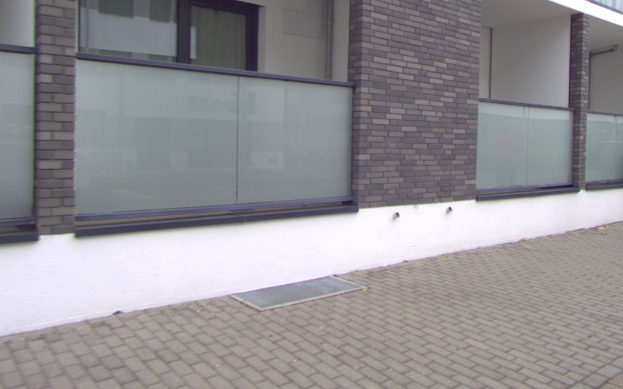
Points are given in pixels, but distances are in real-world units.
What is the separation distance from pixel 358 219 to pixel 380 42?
5.80 ft

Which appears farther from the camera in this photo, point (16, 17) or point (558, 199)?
point (16, 17)

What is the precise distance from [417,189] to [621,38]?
7.17 meters

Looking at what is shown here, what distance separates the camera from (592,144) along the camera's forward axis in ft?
28.2

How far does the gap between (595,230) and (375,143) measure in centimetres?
455

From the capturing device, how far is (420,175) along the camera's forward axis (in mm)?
5962

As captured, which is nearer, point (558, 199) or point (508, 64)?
point (558, 199)

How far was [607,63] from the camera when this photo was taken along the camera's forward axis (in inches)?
436

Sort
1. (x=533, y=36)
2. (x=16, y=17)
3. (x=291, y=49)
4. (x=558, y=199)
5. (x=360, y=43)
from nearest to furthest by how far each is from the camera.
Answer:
(x=360, y=43) → (x=291, y=49) → (x=558, y=199) → (x=533, y=36) → (x=16, y=17)

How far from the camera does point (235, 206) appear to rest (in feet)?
15.4

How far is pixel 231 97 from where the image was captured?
4649 mm

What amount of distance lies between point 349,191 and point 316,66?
7.66 feet

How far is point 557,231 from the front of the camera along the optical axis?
7.87m

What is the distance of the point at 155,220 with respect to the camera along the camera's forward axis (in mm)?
4241

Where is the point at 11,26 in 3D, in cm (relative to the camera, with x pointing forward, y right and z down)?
(2076, -1140, -617)

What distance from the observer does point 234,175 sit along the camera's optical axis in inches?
186

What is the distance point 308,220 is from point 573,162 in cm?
524

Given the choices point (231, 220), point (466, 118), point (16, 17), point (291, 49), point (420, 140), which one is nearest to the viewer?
point (231, 220)

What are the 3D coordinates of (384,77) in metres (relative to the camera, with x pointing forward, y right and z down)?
(5.52, 0.77, -1.17)

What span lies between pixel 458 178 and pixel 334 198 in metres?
1.85

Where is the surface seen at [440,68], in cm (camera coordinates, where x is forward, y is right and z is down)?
(601, 148, -139)

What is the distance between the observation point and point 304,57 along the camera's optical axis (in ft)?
23.1

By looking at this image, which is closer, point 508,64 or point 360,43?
point 360,43
